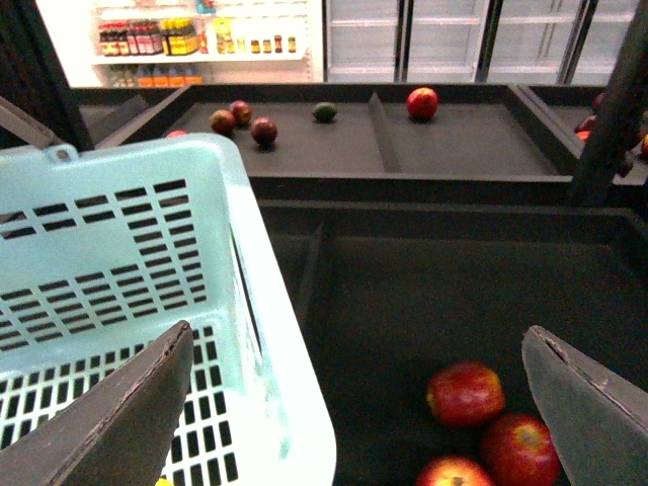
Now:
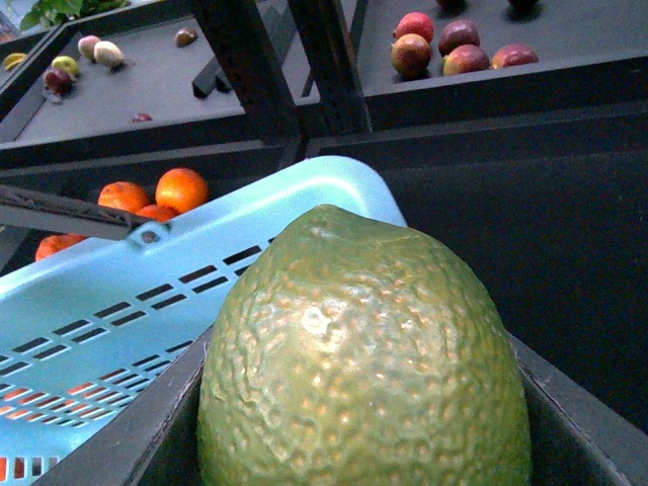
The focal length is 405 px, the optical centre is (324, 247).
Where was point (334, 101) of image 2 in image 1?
hidden
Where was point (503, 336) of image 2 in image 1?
on the gripper
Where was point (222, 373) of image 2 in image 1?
moved
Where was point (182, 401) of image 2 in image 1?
on the gripper
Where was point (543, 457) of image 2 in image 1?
on the gripper
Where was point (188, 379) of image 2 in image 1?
on the gripper
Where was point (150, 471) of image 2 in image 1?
on the gripper
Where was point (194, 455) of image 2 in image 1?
on the gripper
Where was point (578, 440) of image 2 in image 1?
on the gripper
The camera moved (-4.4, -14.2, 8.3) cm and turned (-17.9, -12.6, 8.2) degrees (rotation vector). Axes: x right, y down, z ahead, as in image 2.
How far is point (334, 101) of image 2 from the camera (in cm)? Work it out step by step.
Same point in image 1: hidden, so can't triangulate
Depth: about 66.1 cm
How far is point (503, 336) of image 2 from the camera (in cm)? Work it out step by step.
Same point in image 1: it moves with the camera, so can't triangulate
Depth: about 7.3 cm
